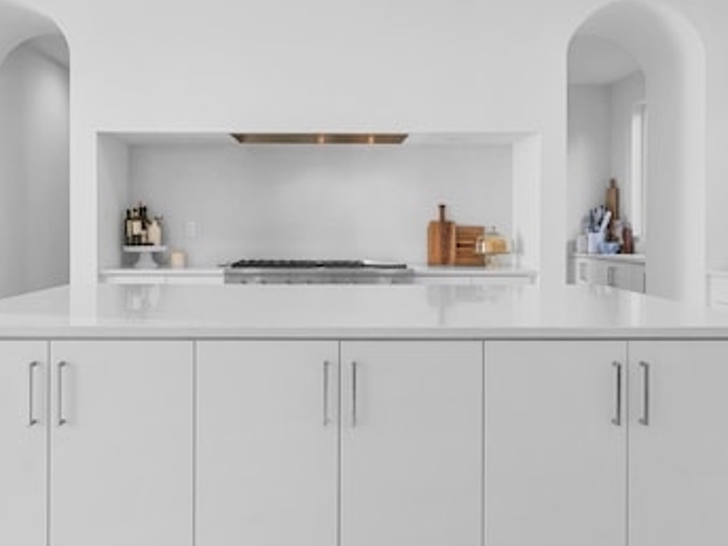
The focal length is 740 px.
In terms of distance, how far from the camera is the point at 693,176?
14.9 ft

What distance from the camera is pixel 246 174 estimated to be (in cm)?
509

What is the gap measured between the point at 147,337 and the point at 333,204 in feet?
10.8

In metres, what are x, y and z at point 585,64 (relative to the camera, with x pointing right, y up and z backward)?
(1.93, 1.83, -6.47)

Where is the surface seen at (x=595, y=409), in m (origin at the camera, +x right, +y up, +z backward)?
(0.60, -0.35, -1.97)

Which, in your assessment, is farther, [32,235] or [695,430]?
[32,235]

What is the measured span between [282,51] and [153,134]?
942 mm

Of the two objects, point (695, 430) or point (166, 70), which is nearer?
point (695, 430)

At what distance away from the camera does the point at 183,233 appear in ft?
16.7

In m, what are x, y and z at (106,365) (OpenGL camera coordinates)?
(-0.67, -0.24, -1.92)

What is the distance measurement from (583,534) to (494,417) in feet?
1.25

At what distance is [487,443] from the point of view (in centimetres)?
197

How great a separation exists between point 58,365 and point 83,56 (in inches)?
119

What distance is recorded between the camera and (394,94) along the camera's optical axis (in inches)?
175

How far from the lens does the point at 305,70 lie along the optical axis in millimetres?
4404

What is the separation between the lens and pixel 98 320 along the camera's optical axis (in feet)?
6.49

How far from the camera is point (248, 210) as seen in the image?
5097 millimetres

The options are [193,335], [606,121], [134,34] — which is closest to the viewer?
[193,335]

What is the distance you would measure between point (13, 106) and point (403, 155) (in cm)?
286

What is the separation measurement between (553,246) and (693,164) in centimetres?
99

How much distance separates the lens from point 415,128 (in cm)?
446

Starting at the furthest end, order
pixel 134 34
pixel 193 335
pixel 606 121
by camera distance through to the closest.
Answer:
pixel 606 121 → pixel 134 34 → pixel 193 335

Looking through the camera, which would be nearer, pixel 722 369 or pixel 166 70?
pixel 722 369
